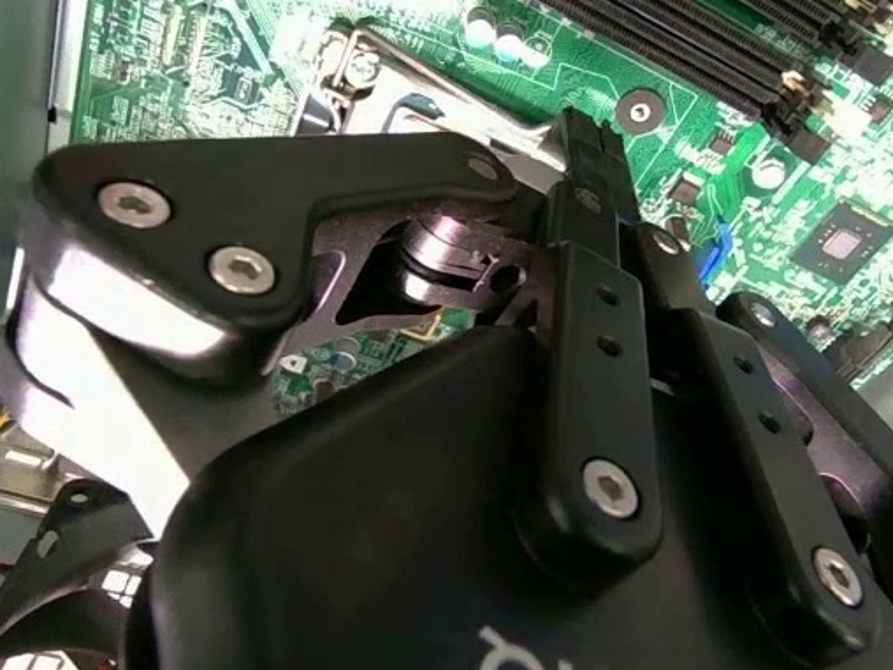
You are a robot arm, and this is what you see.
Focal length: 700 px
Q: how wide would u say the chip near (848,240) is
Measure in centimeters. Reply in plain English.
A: Measured across, the chip near (848,240) comes to 2.1 cm.
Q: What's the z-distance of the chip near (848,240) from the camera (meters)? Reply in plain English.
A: The chip near (848,240) has a depth from the camera of 0.194 m.
